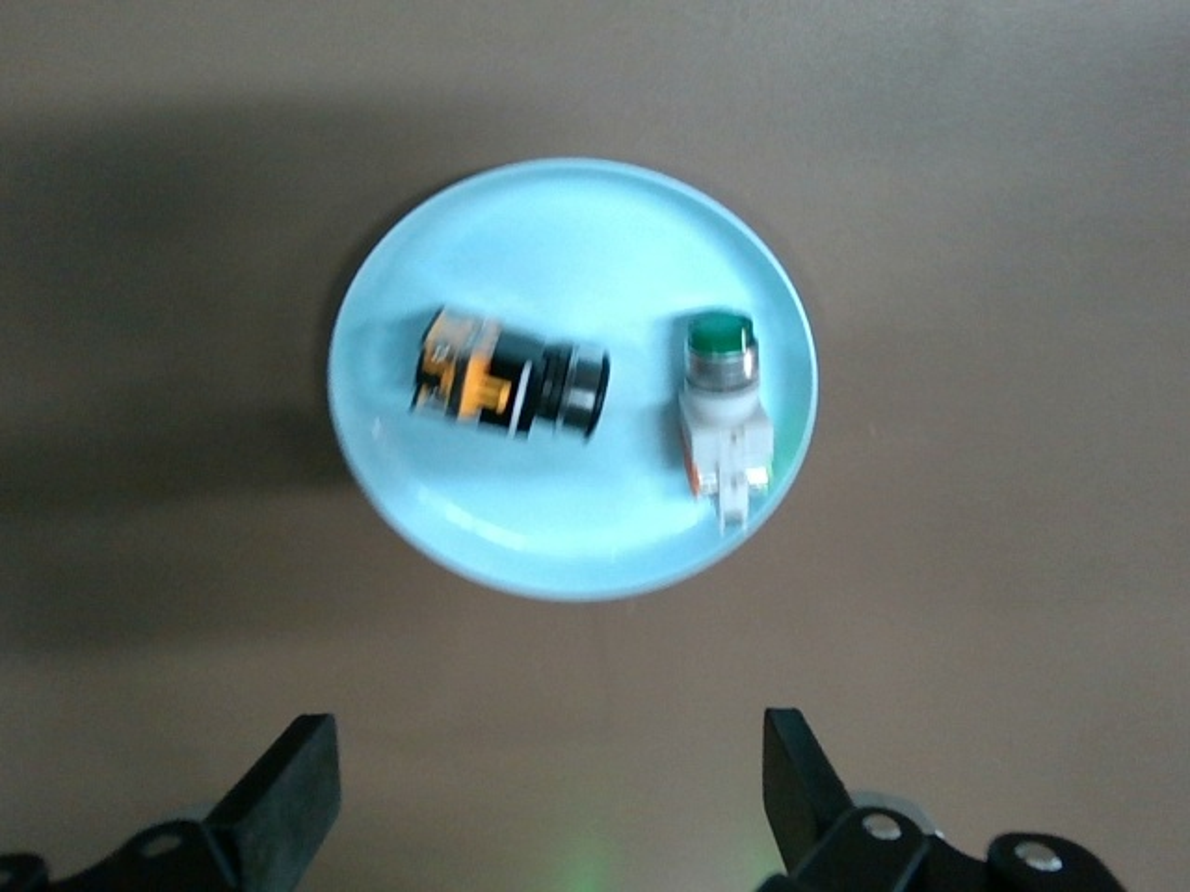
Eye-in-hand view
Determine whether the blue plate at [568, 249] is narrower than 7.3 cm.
No
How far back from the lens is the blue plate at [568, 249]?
0.258 m
